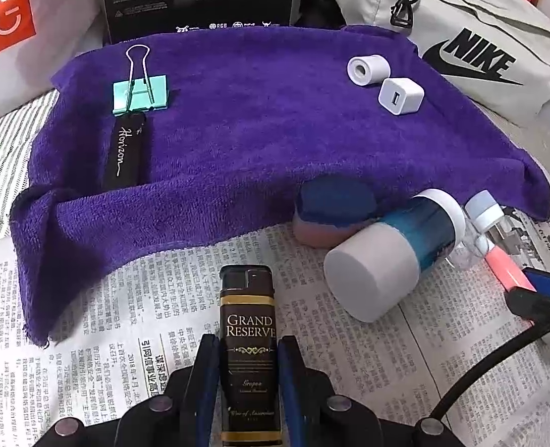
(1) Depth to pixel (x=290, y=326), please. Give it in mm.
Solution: Somewhere near 129 mm.
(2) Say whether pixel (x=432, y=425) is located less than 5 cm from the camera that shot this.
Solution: No
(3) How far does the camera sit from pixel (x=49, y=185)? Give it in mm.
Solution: Its depth is about 115 mm.
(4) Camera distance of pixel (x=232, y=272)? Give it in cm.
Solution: Somewhere near 13.1 cm.
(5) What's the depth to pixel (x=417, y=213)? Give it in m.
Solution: The depth is 0.133 m.
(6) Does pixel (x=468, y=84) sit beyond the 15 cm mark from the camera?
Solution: Yes
